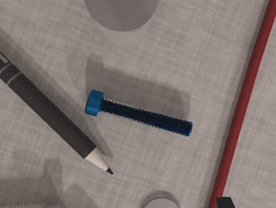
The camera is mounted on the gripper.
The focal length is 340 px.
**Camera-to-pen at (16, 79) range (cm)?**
16.5 centimeters.

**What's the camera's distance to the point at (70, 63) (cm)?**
17.4 centimeters.

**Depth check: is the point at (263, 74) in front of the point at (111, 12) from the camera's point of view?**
No.

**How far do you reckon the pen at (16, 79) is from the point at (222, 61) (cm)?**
10.2 centimeters.

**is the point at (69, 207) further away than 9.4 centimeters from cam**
Yes.

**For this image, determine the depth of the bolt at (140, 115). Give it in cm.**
16.9 centimeters.

